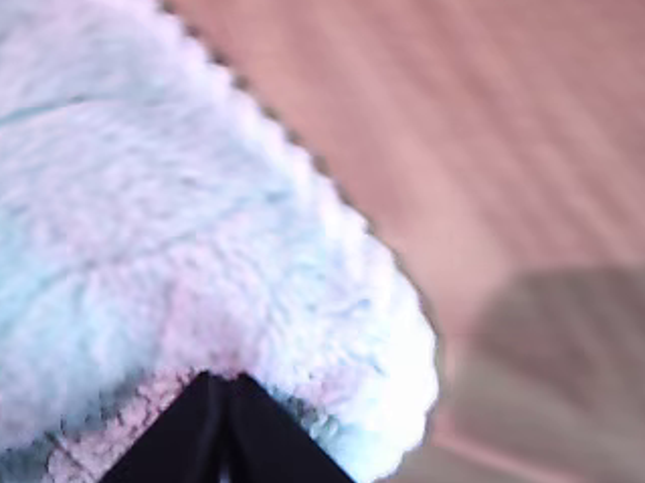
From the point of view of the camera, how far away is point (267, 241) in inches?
5.30

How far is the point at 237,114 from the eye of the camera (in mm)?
139

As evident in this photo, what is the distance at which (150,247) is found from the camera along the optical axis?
0.441ft

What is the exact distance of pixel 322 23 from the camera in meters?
0.140

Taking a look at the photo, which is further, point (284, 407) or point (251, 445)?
point (284, 407)

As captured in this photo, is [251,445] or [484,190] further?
[484,190]

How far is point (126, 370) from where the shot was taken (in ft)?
0.430

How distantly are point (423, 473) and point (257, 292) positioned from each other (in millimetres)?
33

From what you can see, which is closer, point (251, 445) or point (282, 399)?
point (251, 445)

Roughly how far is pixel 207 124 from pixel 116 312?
0.106 ft

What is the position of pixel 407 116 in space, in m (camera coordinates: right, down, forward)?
(0.012, -0.018, 0.137)

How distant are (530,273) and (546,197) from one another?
0.011 metres

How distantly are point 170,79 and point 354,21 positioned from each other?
0.030m

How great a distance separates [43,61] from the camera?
0.141 metres

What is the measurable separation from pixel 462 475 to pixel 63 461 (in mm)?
56

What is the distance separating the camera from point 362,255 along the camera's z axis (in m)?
0.133

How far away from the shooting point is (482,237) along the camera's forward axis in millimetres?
133

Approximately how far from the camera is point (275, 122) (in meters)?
0.139

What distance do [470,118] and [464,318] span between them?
2.9 cm

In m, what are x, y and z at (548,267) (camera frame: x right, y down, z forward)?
(0.031, 0.004, 0.132)

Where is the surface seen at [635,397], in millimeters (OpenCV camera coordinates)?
(41, 20, 129)
